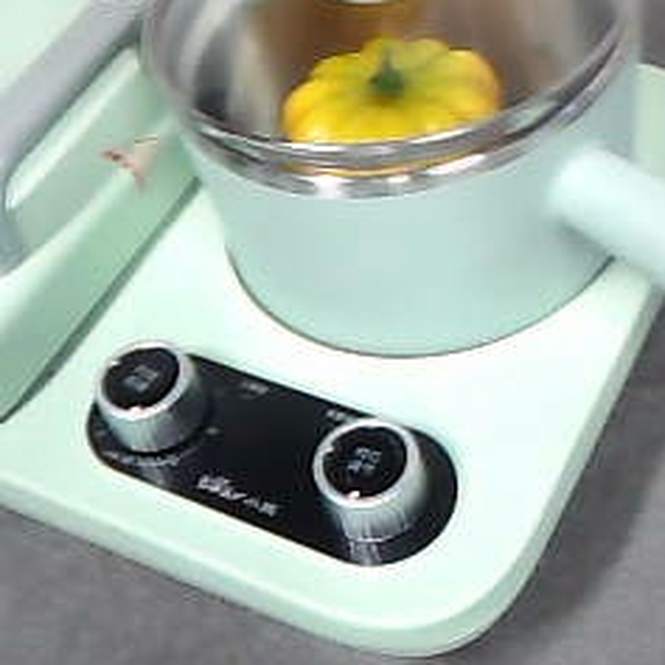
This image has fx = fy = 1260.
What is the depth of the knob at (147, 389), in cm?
43.5
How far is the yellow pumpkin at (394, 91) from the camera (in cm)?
45.0
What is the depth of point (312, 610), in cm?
37.5
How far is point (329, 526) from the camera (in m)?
0.387
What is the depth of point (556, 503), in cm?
39.3
